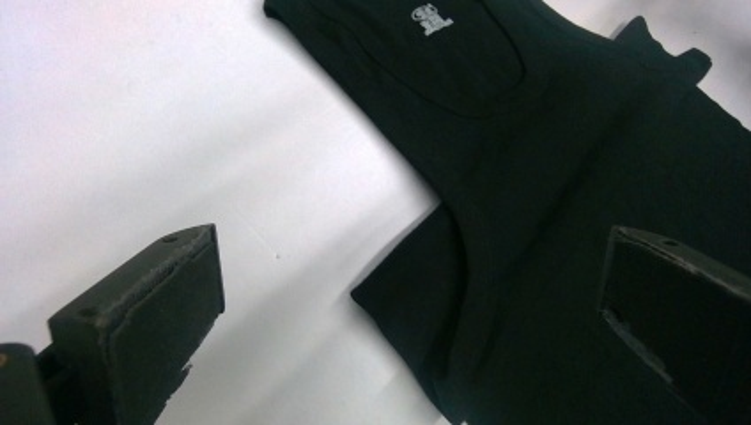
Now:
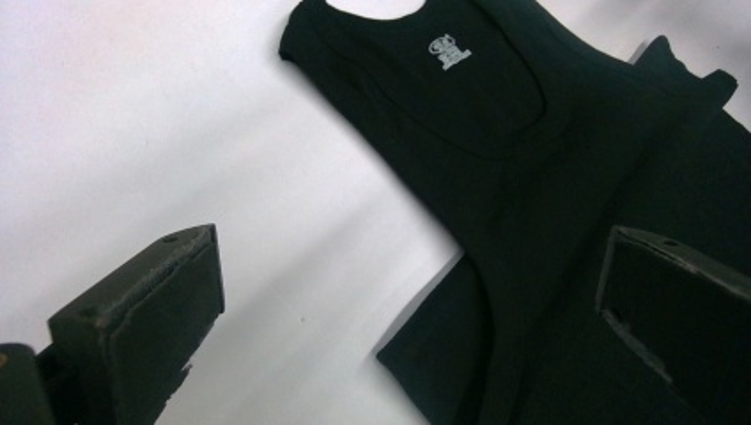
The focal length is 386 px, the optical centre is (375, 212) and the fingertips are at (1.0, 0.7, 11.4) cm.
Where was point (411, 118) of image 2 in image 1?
[392, 76]
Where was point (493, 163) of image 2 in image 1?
[471, 121]
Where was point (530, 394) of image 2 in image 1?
[503, 333]
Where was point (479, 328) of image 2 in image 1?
[454, 271]
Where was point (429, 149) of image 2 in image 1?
[408, 104]
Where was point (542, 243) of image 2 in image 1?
[518, 195]
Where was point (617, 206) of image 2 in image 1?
[592, 164]
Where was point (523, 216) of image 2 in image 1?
[500, 170]
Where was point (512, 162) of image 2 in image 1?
[490, 120]
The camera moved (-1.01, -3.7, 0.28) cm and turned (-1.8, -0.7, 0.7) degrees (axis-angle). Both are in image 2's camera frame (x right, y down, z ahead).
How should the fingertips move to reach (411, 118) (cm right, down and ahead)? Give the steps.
Same point in image 1: (392, 76)
Lens distortion: small
Corrected for the turn = (392, 76) rotated by (1.8, 0.7, -0.7) degrees = (395, 62)
Shift in y = 62 − 118 = -56 px
Pixels from centre = 62 − 212 = -150 px
Depth = (focal length × move down − pixels from centre × move ahead) / shift = (386 × (-3.7) − (-150) × 0.28) / (-56) = (-1428.2 − (-42)) / (-56) = -1386.2 / (-56) = 24.8 cm
Right of the camera = (x − centre x) × depth / focal length = (411 − 375) × 24.8 / 386 = 2.3 cm
Down from the camera = (y − centre y) × depth / focal length = (118 − 212) × 24.8 / 386 = -6.0 cm
From the fingertips = (right, down, depth) − fingertips = (2.3, -6.0, 24.8) − (1.0, 0.7, 11.4) = (1.3, -6.7, 13.4) cm
If I closed now, would that point be between the fingertips? no
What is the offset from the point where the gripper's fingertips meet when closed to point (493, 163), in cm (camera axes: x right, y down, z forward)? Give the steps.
Same point in image 1: (471, 121)
Lens distortion: small
Corrected for the turn = (471, 121) rotated by (1.8, 0.7, -0.7) degrees = (476, 107)
Shift in y = 107 − 163 = -56 px
Pixels from centre = 107 − 212 = -105 px
Depth = (focal length × move down − pixels from centre × move ahead) / shift = (386 × (-3.7) − (-105) × 0.28) / (-56) = (-1428.2 − (-29.4)) / (-56) = -1398.8 / (-56) = 25.0 cm
Right of the camera = (x − centre x) × depth / focal length = (493 − 375) × 25.0 / 386 = 7.6 cm
Down from the camera = (y − centre y) × depth / focal length = (163 − 212) × 25.0 / 386 = -3.2 cm
From the fingertips = (right, down, depth) − fingertips = (7.6, -3.2, 25.0) − (1.0, 0.7, 11.4) = (6.6, -3.9, 13.6) cm
If I closed now, would that point be between the fingertips? no
